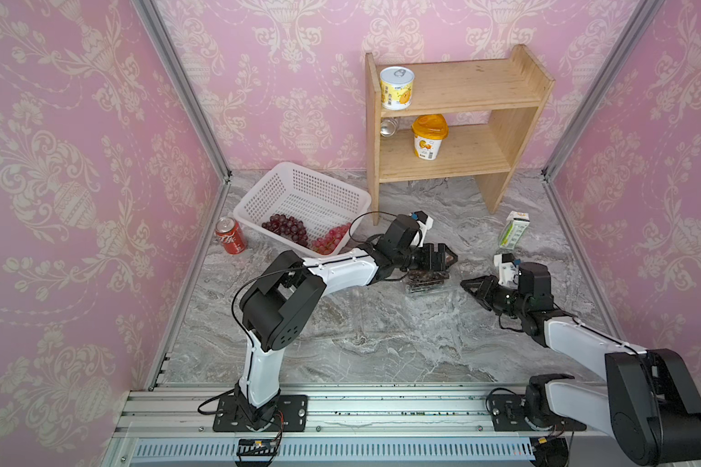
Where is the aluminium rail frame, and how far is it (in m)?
(447, 422), 0.746 m
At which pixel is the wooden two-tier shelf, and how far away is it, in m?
(470, 120), 1.095 m
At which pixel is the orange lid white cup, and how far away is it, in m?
(429, 131), 0.895 m
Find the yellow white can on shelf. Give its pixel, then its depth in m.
(396, 90), 0.722 m
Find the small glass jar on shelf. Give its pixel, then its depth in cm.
(389, 125), 96.4 cm
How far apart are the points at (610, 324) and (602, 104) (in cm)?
62.5
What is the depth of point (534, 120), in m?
0.822
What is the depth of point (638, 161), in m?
0.871
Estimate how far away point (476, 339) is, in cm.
86.2
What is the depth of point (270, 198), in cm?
109.6
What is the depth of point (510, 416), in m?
0.742
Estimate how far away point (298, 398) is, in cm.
77.3
